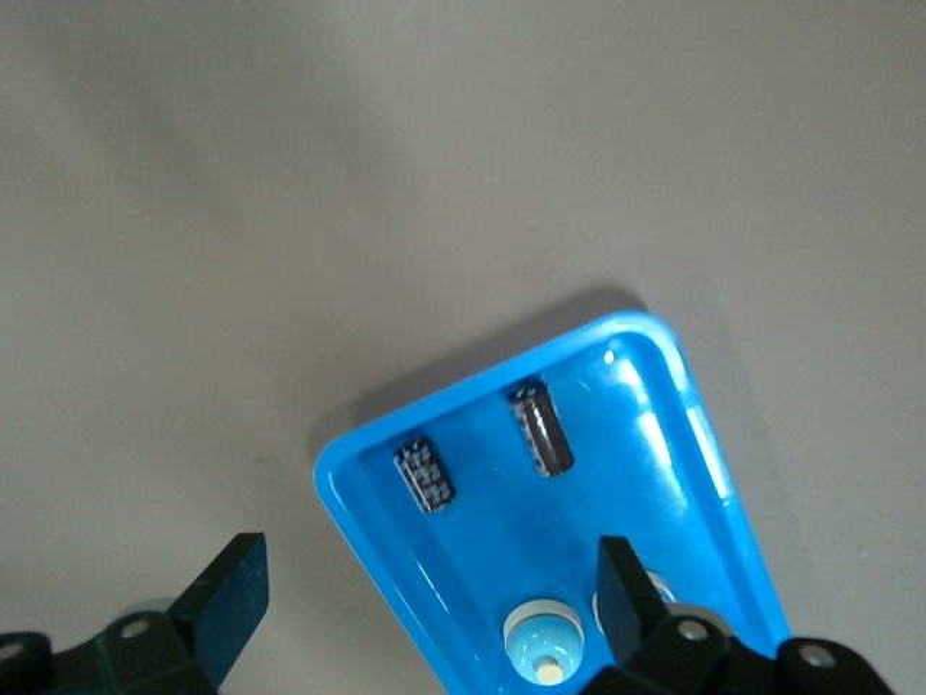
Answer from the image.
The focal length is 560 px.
- distance, fingertips to the electrolytic capacitor @ column 420, row 464: 22 cm.
